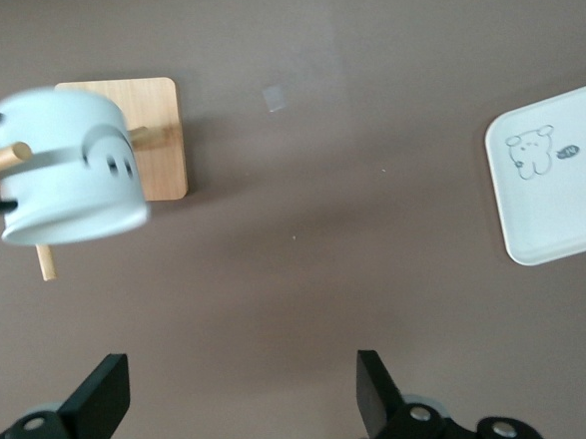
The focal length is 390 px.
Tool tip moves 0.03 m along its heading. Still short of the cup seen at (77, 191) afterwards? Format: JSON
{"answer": true}
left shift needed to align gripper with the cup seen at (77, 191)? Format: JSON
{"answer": true}
